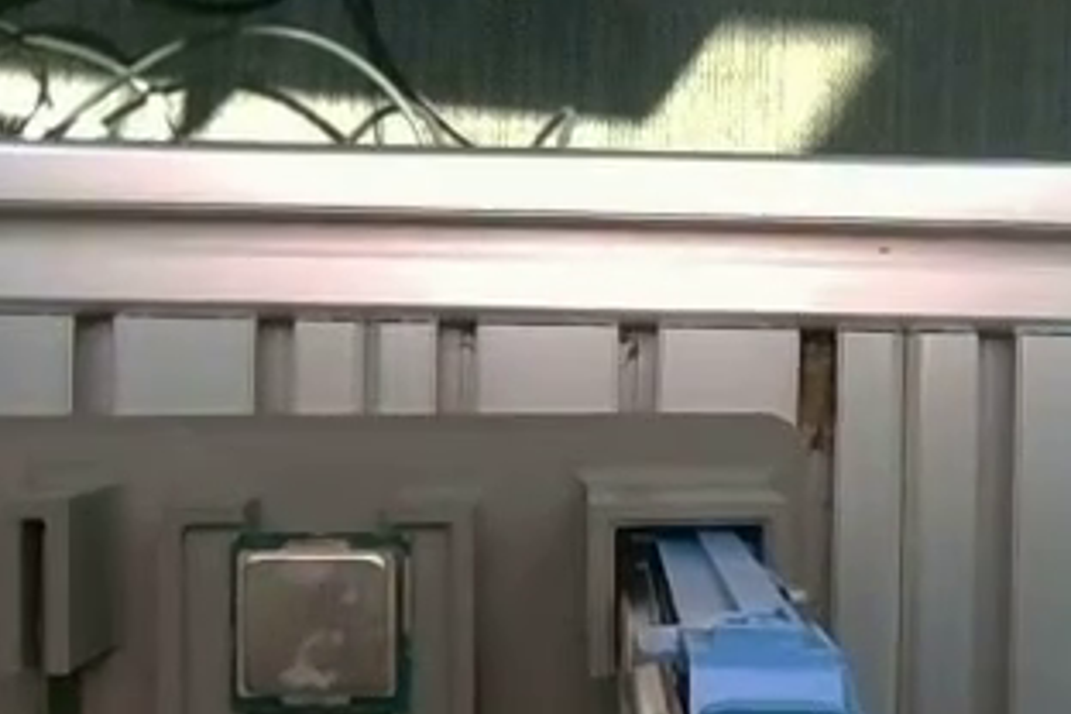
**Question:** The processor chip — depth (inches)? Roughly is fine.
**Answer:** approx. 11 inches

